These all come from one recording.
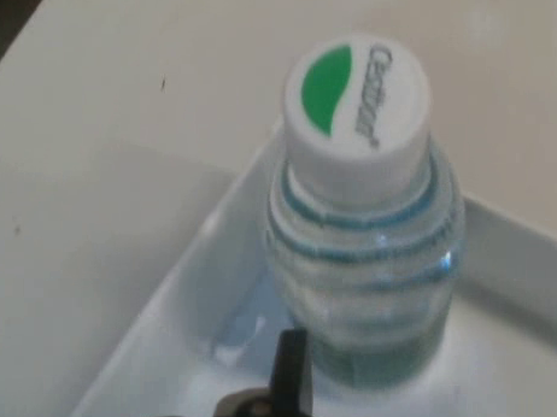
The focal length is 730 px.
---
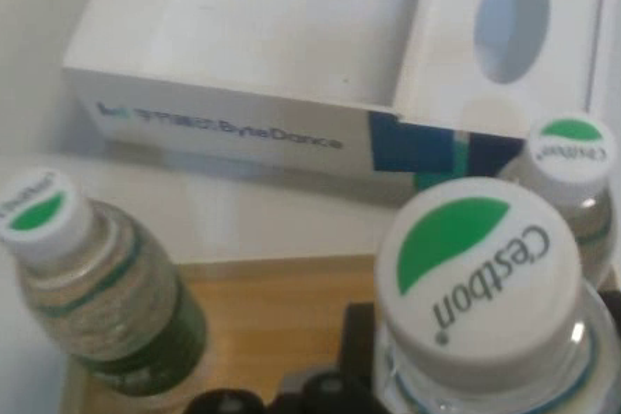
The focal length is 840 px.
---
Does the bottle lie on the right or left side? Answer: left
